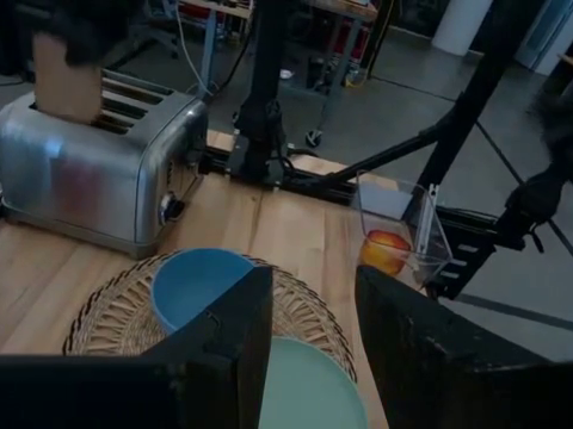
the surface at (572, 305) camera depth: 2.4 metres
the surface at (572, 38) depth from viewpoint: 5.2 metres
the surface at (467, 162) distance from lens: 3.5 metres
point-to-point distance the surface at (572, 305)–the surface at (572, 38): 4.6 metres
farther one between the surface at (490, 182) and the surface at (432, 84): The surface at (432, 84)
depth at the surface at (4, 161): 0.5 metres
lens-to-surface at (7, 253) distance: 0.5 metres
